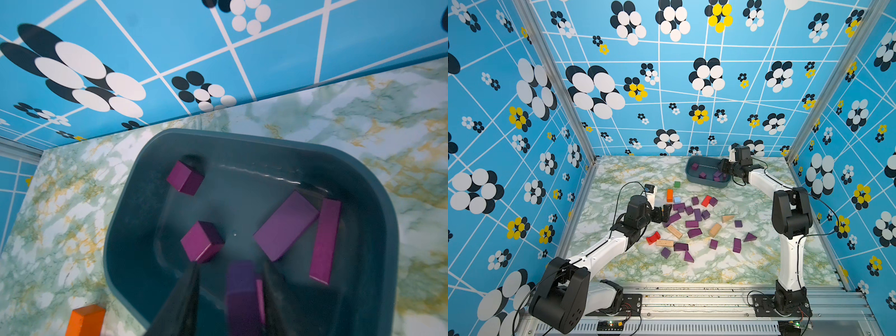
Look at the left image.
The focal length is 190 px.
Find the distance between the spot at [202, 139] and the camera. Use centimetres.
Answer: It's roughly 19.2 cm from the lens.
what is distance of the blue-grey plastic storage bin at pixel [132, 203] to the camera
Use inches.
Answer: 8.8 in or so.
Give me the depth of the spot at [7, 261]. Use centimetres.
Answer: 43.2 cm, roughly.
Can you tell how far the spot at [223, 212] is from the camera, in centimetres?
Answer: I'd say 22.1 cm.
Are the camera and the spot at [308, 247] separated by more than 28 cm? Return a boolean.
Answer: false
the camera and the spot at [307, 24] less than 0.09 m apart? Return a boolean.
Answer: false
